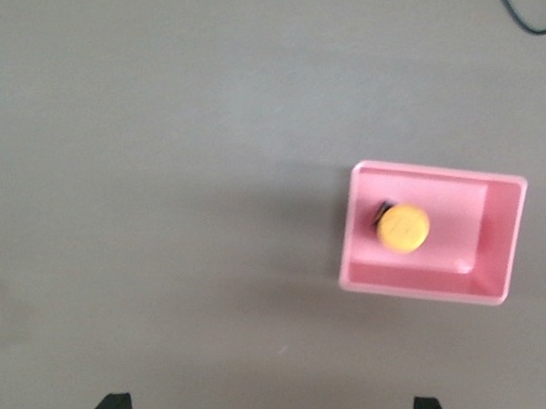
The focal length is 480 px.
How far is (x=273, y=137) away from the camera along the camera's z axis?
0.470m

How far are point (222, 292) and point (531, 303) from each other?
31.8cm

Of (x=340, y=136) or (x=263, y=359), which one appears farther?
(x=263, y=359)

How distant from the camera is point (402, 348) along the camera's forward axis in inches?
18.89

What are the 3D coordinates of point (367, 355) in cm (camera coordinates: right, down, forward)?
(9.9, 15.8, 48.4)

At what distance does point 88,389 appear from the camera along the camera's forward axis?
516 millimetres

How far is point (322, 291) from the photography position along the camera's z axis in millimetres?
481

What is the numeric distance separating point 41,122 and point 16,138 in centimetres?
3.0

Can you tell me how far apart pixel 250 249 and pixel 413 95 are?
218mm

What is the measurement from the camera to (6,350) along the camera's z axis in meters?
0.520

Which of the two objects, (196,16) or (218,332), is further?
(218,332)

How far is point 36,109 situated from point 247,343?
31.3 centimetres

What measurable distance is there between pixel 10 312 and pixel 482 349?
0.497m

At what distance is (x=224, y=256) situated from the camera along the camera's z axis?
487 millimetres

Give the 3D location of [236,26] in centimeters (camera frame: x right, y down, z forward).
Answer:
(-3.4, -16.7, 46.2)

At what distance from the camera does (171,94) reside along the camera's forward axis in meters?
0.474

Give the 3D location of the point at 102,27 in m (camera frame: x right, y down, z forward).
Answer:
(-0.160, -0.167, 0.474)

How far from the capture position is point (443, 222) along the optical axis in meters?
0.461

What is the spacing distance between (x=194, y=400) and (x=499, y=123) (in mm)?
423

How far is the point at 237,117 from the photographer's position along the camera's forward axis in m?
0.471
